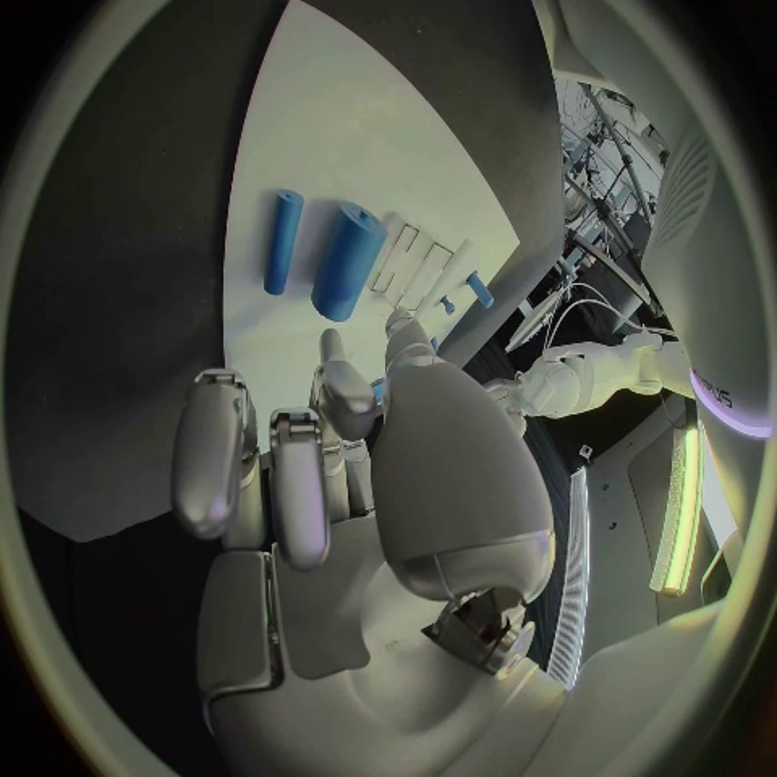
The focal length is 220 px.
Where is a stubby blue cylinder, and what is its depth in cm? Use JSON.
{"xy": [356, 238], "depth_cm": 10.7}
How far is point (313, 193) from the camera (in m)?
0.101
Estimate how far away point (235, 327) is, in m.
0.133
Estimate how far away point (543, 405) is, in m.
0.355
